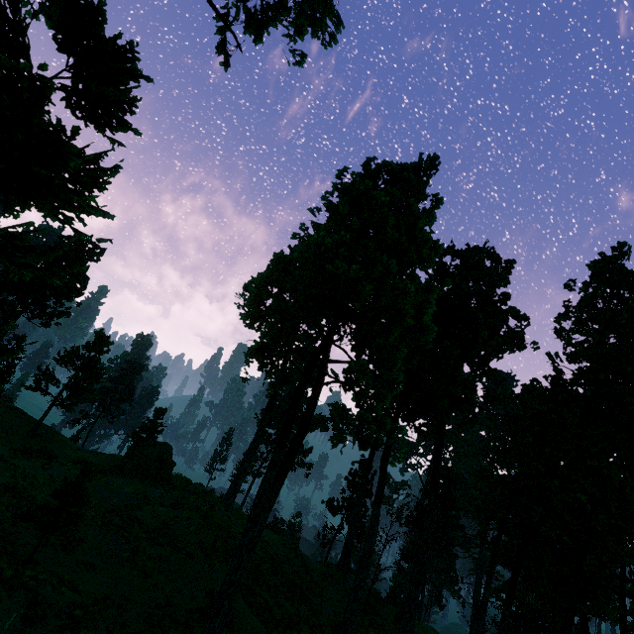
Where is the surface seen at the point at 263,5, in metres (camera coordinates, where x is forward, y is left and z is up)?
(24.19, 4.12, 23.77)

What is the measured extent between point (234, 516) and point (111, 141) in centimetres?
2490

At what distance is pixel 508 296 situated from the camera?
38.3 m

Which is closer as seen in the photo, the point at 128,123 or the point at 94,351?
the point at 128,123

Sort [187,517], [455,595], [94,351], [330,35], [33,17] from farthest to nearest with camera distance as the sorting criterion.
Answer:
[455,595], [94,351], [330,35], [187,517], [33,17]

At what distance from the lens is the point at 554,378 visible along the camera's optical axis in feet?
91.1

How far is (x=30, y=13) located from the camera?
55.5 ft

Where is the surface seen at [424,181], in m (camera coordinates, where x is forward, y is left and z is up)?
(22.95, -7.78, 9.79)

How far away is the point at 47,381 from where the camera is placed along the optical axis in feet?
102

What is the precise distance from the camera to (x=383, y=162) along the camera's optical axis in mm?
18281

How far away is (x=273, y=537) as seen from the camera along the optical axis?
2725cm

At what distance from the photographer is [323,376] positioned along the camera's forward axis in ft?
46.6

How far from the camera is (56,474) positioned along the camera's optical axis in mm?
24750

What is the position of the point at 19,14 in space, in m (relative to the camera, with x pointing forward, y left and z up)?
(8.06, 7.57, 7.70)

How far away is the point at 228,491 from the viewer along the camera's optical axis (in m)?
25.0

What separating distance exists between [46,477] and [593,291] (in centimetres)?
5440

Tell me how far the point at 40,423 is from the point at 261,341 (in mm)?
29188

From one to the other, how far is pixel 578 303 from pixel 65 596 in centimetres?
4824

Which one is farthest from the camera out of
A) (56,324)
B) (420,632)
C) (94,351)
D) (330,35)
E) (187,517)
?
(56,324)

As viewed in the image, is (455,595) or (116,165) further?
(455,595)

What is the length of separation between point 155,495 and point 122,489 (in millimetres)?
4249

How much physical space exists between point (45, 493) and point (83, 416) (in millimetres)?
48257
